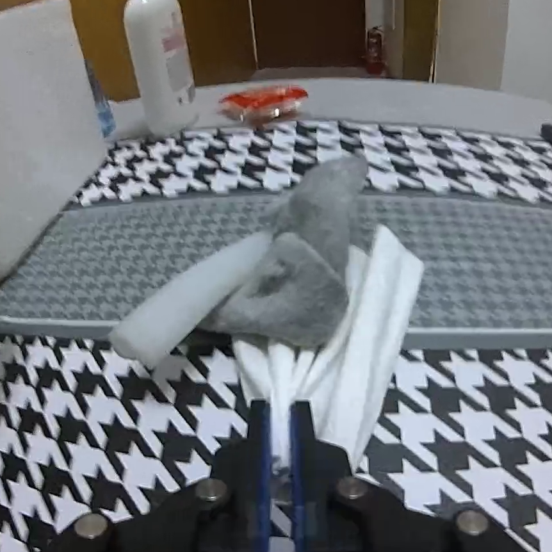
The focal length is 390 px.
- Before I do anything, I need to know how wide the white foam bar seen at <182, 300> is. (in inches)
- ~0.8 inches
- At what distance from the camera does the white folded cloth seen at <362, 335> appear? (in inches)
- ~5.7 inches
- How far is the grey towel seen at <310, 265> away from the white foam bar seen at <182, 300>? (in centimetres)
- ~5.0 centimetres
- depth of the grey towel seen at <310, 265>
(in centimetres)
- ~13.5 centimetres
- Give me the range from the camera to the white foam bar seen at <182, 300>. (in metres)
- ~0.146 metres
